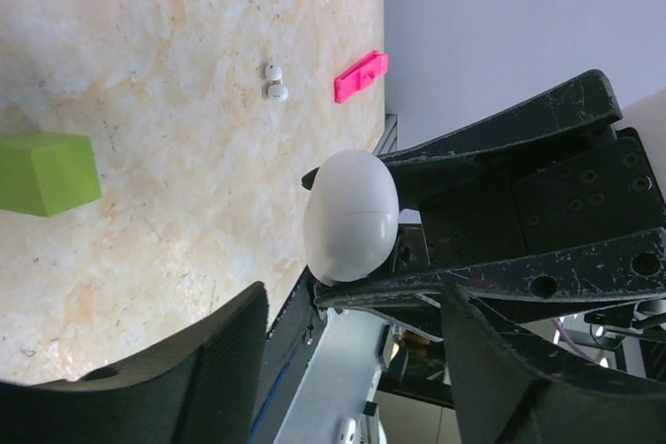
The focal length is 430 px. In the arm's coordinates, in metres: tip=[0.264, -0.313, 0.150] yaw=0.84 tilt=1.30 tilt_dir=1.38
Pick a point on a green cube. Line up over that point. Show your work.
Green cube: pixel (41, 170)
Going straight down, the gripper lands at: (63, 247)
Error right in the picture ≈ -0.020 m
Error up in the picture ≈ 0.041 m
Picture right, in the arm's axes = (cos(yaw), sin(yaw)) = (cos(0.84), sin(0.84)) = (0.667, 0.745)
Picture up, in the arm's axes = (-sin(yaw), cos(yaw)) = (-0.745, 0.667)
Move = error right × picture right + error up × picture up = -0.020 × (0.667, 0.745) + 0.041 × (-0.745, 0.667) = (-0.044, 0.012) m
Goal = tip + move = (0.264, -0.313) + (-0.044, 0.012) = (0.220, -0.301) m
Distance to move = √((-0.044)² + 0.012²) = 0.046 m
Lined up before moving (within 0.02 m)? 0.046 ≥ 0.02, so no
